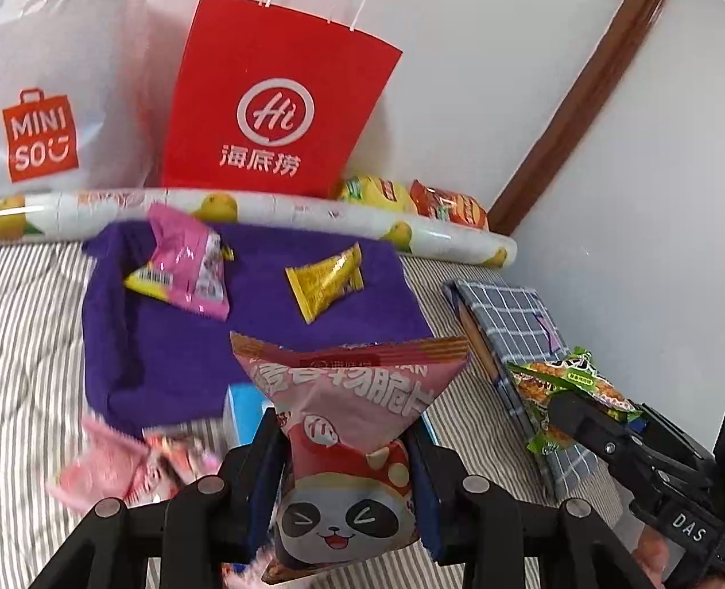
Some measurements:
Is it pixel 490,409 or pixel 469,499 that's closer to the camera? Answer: Pixel 469,499
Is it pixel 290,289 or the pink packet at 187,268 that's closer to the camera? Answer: The pink packet at 187,268
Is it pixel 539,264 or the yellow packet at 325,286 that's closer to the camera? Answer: The yellow packet at 325,286
